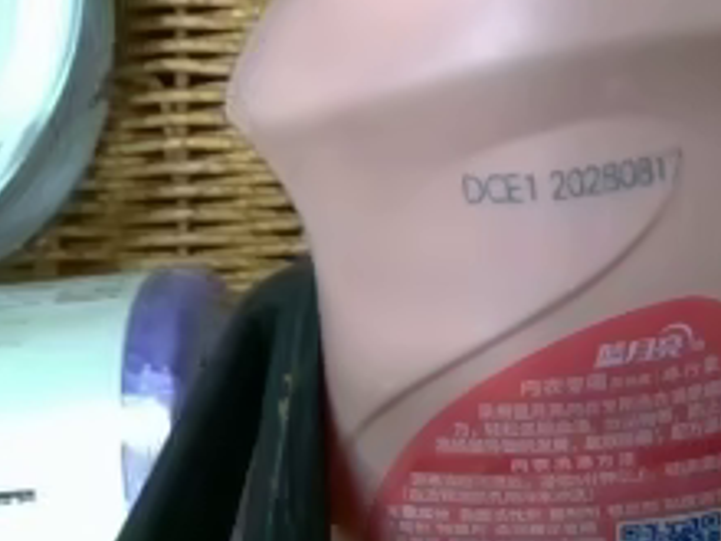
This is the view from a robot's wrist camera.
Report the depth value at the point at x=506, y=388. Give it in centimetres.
9.1
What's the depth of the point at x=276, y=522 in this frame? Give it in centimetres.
8.6
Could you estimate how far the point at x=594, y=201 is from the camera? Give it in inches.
3.4
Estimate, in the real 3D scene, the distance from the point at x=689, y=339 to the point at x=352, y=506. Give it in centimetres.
3.6
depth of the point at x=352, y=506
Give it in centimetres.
10.2
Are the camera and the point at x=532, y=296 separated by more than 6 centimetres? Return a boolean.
True
